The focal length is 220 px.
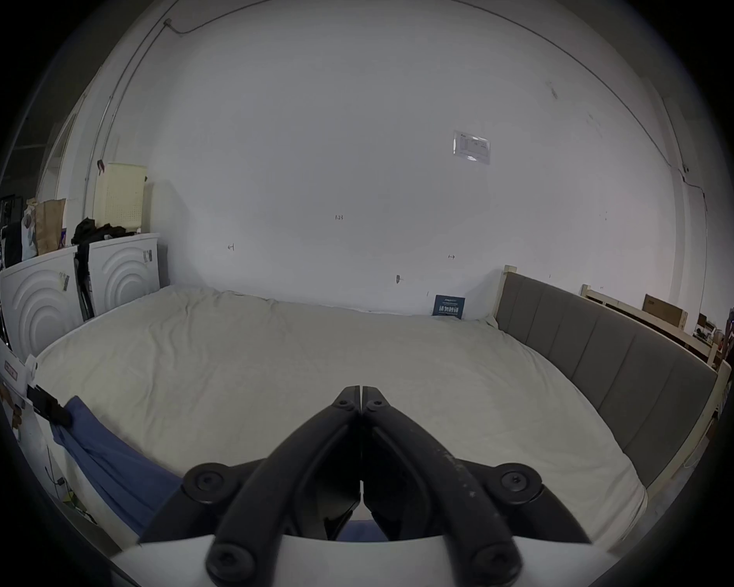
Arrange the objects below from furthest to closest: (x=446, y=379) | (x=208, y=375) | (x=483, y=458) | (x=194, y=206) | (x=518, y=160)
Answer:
(x=194, y=206) → (x=518, y=160) → (x=446, y=379) → (x=208, y=375) → (x=483, y=458)

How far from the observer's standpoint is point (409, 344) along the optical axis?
0.805m

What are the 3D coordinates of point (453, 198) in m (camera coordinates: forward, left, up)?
(1.048, -0.458, 0.503)

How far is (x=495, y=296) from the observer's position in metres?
1.167

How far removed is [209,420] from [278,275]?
92.9cm

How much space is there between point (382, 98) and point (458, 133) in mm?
462

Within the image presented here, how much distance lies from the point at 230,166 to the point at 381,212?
959 millimetres

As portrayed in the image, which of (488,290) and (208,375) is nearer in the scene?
(208,375)

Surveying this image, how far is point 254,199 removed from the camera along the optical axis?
106.7cm

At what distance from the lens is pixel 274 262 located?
45.41 inches

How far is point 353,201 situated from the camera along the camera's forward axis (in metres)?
1.068

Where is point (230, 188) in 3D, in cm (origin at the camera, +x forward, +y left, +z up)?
(104.7, 80.6, 62.0)

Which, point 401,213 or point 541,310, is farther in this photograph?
point 401,213

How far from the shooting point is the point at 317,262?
115.0 centimetres

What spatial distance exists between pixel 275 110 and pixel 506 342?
1719 millimetres

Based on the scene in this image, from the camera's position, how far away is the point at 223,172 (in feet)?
3.339

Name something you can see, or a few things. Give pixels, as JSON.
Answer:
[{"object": "grey padded headboard", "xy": [606, 357]}]

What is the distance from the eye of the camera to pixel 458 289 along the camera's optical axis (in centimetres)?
117.0
